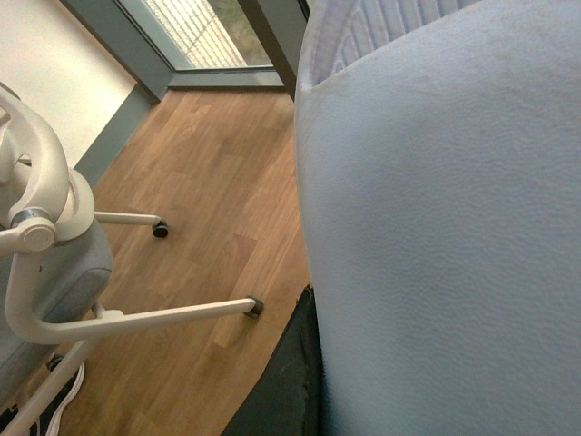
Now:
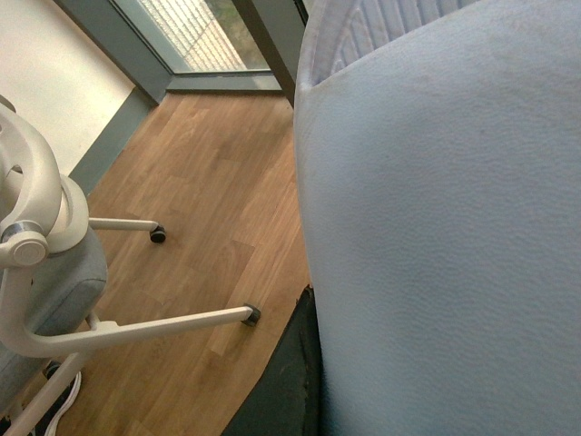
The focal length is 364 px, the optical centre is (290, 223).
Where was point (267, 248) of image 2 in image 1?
[269, 241]
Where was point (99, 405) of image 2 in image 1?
[103, 397]
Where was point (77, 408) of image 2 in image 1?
[81, 400]
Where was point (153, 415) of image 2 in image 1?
[157, 406]
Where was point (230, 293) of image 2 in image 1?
[232, 286]
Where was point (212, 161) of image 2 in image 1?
[214, 156]
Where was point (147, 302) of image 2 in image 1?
[150, 296]
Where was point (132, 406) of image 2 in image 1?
[136, 398]
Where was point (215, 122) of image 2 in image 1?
[217, 118]
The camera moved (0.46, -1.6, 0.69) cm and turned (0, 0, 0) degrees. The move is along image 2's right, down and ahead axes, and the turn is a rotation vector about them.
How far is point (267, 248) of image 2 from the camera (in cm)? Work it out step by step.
In image 1: (269, 241)
Lens distortion: small
Corrected for the turn = (269, 241) rotated by (0, 0, 0) degrees = (269, 241)
Shift in y = 241 - 248 = -7 px, too small to triangulate
Estimated depth ≈ 89.4 cm
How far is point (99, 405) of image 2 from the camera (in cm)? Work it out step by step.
In image 1: (103, 397)
Lens distortion: small
Corrected for the turn = (103, 397) rotated by (0, 0, 0) degrees = (103, 397)
Shift in y = 397 - 405 = -8 px, too small to triangulate
Estimated depth ≈ 88.2 cm
